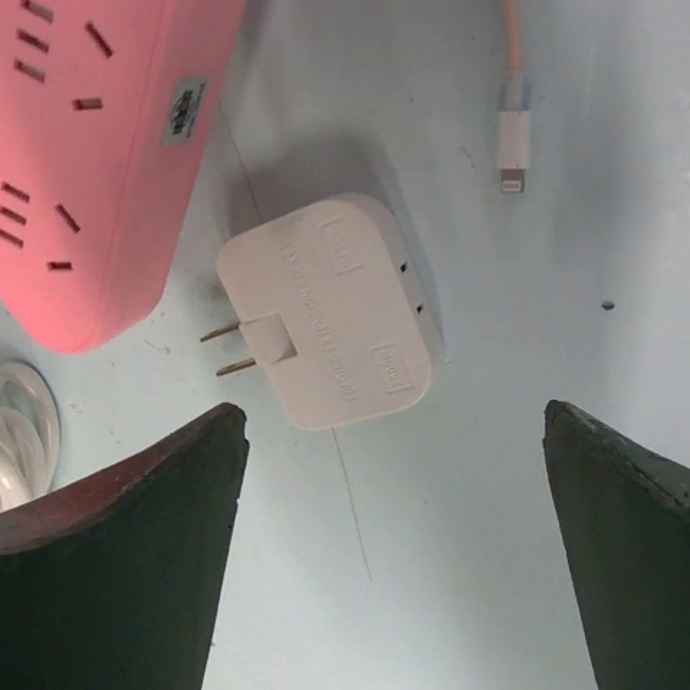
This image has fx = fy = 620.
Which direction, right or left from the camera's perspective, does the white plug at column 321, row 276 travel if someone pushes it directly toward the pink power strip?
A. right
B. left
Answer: B
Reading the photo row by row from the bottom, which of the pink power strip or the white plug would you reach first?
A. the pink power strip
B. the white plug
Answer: B
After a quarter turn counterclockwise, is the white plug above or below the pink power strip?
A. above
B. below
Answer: A
